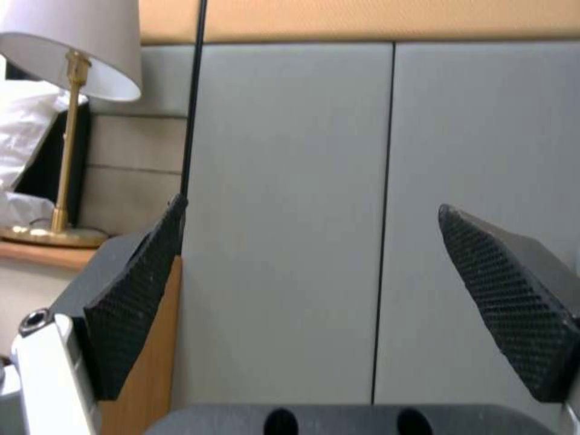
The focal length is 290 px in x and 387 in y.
Q: Which of point x=167, y=345 and point x=475, y=357 is the camera farther from? Answer in a sentence.
A: Point x=167, y=345, it's more distant.
Q: Need depth of point x=84, y=156 from the camera. Tell me briefly.
A: Close to 37.2 inches.
Q: I'd like to know the distance between point x=409, y=190 and point x=29, y=210. Tell me briefly.
A: ~40.5 inches
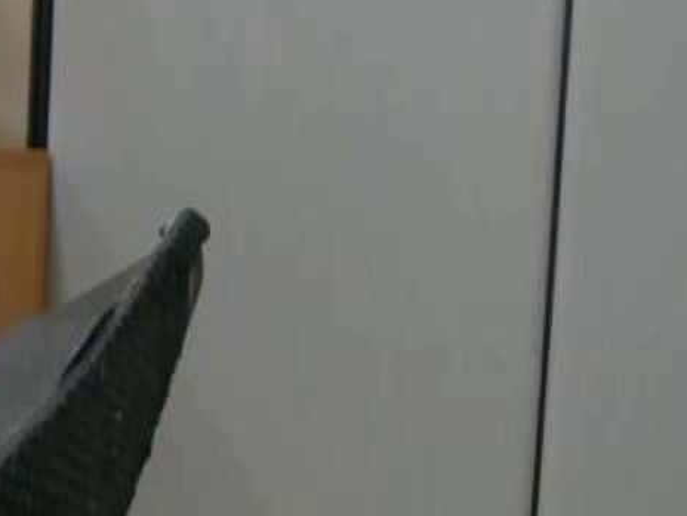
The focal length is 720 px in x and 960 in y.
Q: Need depth of point x=644, y=309 from the camera. Tell me briefly.
A: Close to 27.0 inches.
Q: I'd like to know the distance between point x=357, y=236 and point x=385, y=150. Tell me briefly.
A: ~2.9 inches
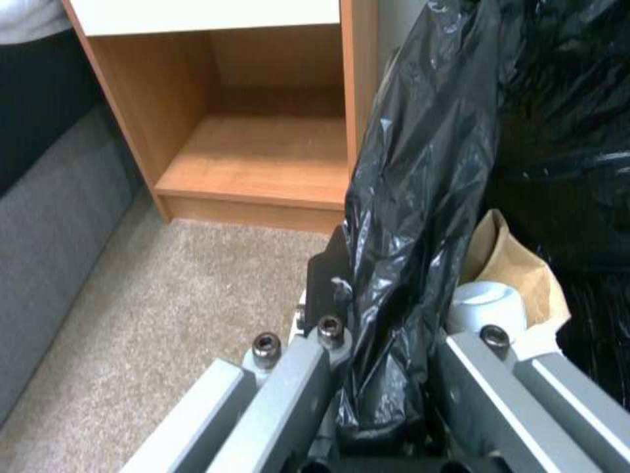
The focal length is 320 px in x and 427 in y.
Q: Need depth of point x=350, y=111 from the camera. Tell me briefly.
A: Close to 16.8 inches.
Q: I'd like to know the distance between point x=350, y=111 and point x=209, y=127. Tell me briefly.
A: ~15.0 inches
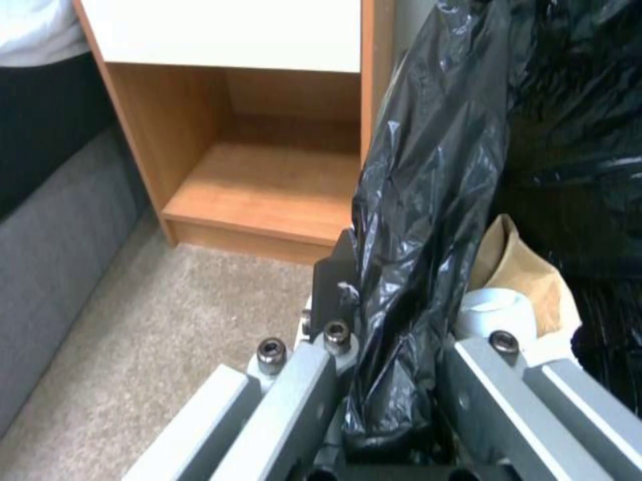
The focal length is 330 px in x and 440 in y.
Q: Need depth of point x=45, y=410 from the camera. Tell me briefly.
A: Close to 18.1 inches.
Q: I'd like to know the distance between point x=182, y=280 and point x=62, y=59. Tell me briefly.
A: ~11.8 inches
